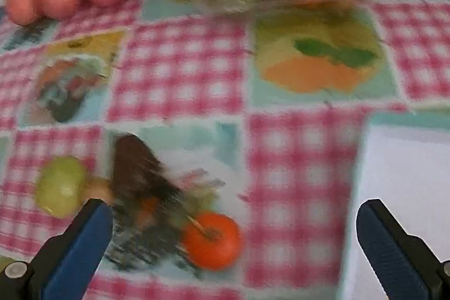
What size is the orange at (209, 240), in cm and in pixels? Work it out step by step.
Physical size ≈ 3.6 cm
Edge pixels: (182, 235), (241, 247)
Apparent size = √((241 - 182)² + (247 - 235)²) = 60 px
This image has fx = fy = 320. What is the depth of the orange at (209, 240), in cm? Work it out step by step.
Distance = focal length × physical size / apparent size = 320 × 3.6 / 60 = 19.2 cm
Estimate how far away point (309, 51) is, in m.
0.265
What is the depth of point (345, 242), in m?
0.187
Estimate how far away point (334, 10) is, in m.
0.279
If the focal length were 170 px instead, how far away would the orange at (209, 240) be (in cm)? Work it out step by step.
Distance = focal length × physical size / apparent size = 170 × 3.6 / 60 = 10.2 cm
